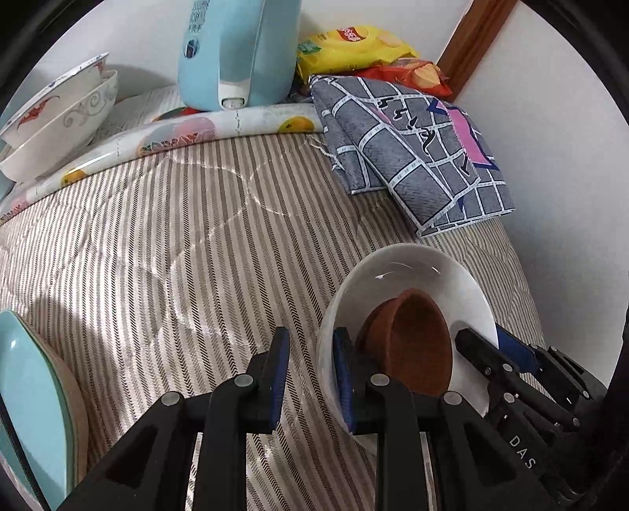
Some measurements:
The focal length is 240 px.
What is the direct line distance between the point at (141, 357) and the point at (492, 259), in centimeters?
37.0 cm.

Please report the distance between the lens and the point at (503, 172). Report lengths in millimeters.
333 mm.

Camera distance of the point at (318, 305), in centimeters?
16.7 cm.

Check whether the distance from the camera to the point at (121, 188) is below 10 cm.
Nope.

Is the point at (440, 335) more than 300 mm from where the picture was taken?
Nope.

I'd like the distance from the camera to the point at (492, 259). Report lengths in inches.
9.6 in.

